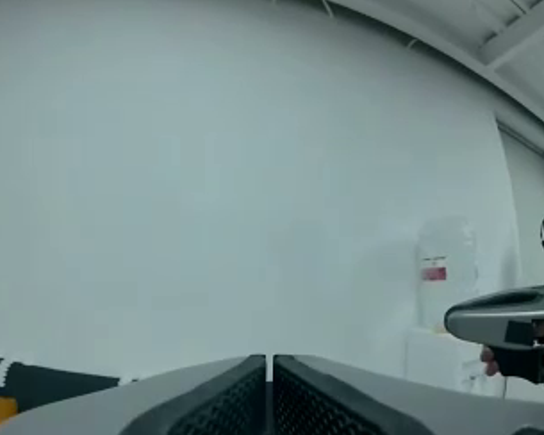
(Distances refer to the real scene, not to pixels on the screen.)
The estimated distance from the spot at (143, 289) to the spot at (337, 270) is 31.4 in.
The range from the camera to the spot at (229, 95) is 46.7 in.
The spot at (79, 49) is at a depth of 40.0 in.
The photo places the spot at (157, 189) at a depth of 39.5 in.
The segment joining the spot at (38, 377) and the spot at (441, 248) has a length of 66.0 in.
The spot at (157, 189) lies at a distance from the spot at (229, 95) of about 21.8 in.
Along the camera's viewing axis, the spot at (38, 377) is 26.6 in out.
